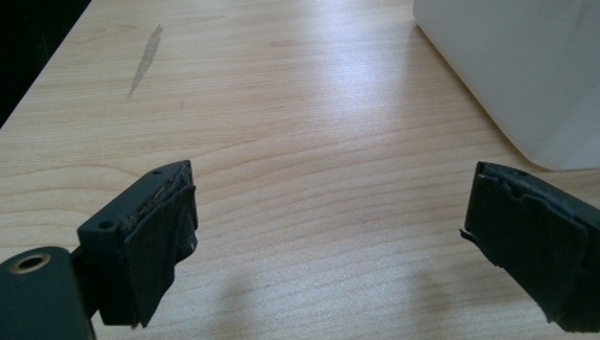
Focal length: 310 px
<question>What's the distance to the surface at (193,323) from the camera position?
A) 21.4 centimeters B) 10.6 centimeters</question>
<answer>B</answer>
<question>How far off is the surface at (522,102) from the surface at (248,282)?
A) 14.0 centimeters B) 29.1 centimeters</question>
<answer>A</answer>
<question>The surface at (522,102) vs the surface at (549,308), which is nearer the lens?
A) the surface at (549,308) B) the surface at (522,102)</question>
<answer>A</answer>
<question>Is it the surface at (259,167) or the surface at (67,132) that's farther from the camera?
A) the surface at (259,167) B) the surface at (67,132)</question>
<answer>B</answer>
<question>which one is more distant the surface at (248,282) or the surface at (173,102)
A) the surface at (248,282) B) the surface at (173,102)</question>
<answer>B</answer>
